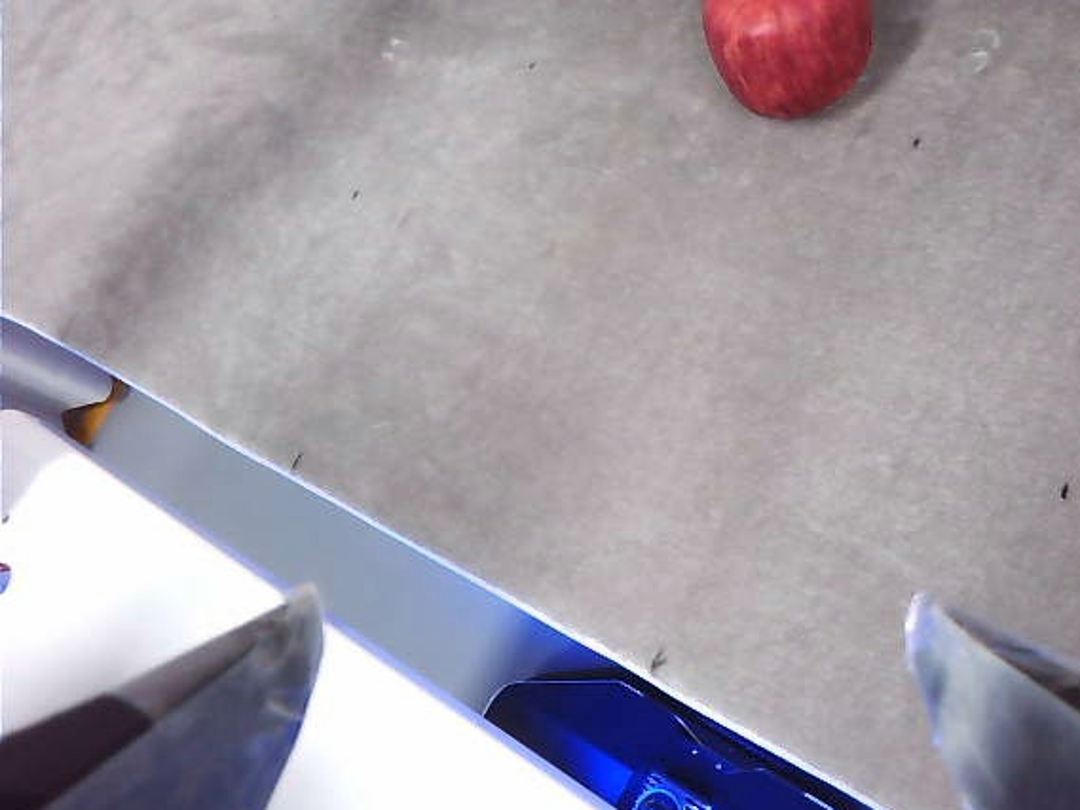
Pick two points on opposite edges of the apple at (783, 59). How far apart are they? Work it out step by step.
True size ≈ 6.7 cm
Endpoints: (712, 59), (868, 59)
Size in pixels = 868 − 712 = 156 px
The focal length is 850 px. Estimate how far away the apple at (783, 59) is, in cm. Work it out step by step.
Depth = focal length × true size / size in pixels = 850 × 6.7 / 156 = 36.5 cm
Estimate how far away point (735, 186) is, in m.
0.402
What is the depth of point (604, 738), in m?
1.009
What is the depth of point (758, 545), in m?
0.344
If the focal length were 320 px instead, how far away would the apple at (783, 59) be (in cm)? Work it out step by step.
Depth = focal length × true size / size in pixels = 320 × 6.7 / 156 = 13.7 cm
